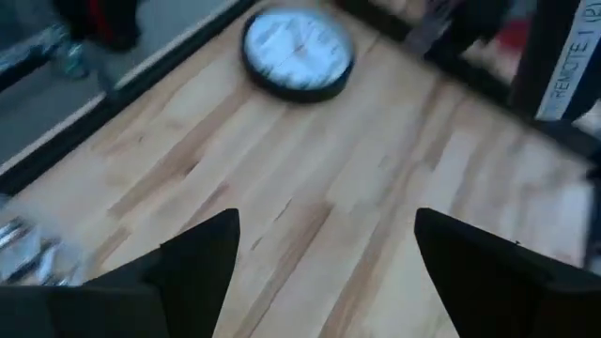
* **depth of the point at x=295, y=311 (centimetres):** 38.9
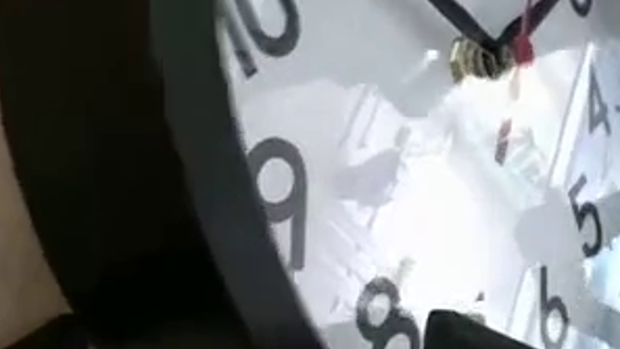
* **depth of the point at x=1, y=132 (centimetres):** 10.1
